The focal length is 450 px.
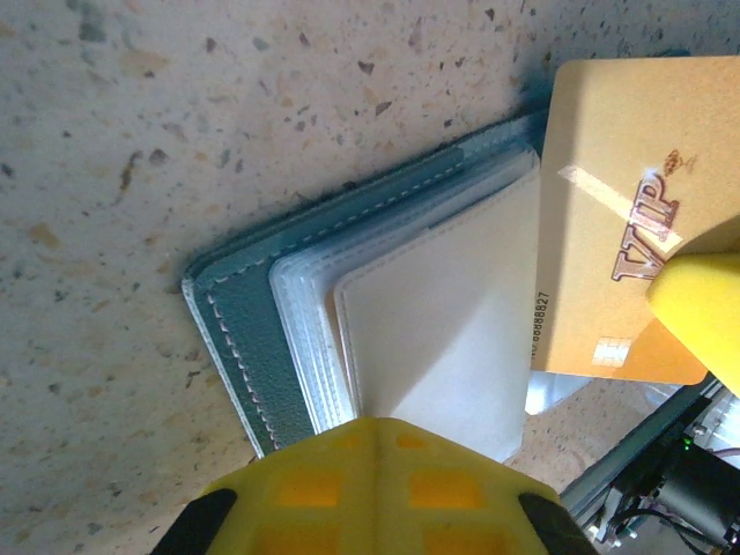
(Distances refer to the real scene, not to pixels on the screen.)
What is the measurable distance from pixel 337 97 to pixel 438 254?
3.3 centimetres

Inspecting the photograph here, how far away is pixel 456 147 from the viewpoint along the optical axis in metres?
0.09

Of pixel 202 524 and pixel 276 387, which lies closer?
pixel 202 524

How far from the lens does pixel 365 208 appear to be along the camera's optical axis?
81 mm

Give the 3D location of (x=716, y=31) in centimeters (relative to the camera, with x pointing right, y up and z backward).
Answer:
(11.6, 8.2, -15.0)

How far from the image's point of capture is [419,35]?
78 millimetres

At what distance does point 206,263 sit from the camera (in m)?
0.07

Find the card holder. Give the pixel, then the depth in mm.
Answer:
[237,328], 73 mm

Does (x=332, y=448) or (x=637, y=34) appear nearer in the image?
(x=332, y=448)

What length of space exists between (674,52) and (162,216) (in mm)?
156

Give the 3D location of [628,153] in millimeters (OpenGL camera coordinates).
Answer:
(55, 26, -95)

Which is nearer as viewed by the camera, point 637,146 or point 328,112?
point 328,112

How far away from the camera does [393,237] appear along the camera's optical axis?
0.256 feet

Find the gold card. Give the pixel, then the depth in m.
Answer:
(601,197), 0.101 m

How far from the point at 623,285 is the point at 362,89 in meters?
0.08

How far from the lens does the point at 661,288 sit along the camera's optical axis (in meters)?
0.11

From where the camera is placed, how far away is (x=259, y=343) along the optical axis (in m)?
0.08

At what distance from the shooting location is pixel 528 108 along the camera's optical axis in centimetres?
10.4

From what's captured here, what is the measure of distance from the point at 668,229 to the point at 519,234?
0.123 feet
